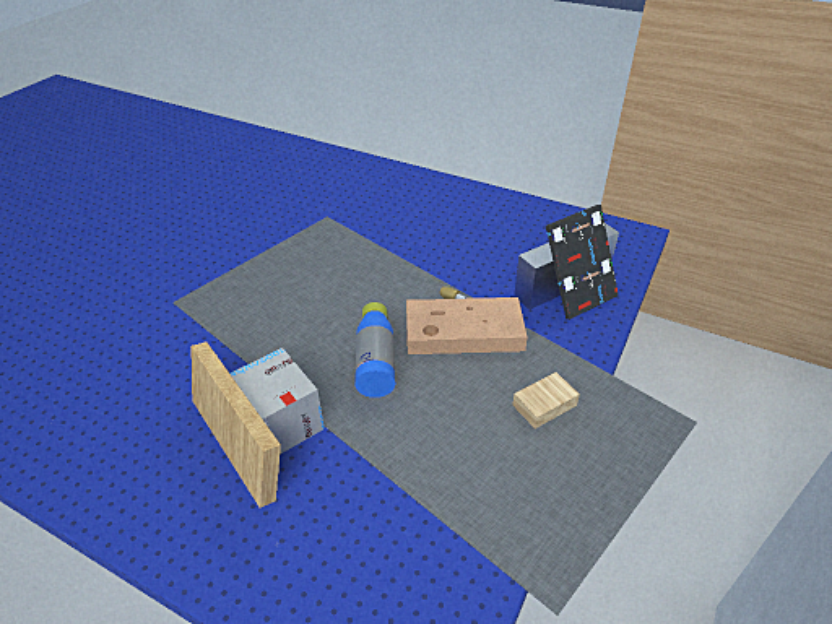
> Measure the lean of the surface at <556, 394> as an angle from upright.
89°
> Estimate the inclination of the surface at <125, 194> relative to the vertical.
90°
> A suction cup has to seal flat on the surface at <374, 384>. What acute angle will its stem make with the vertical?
90°
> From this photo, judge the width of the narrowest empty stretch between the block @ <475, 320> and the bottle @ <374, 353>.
15 millimetres
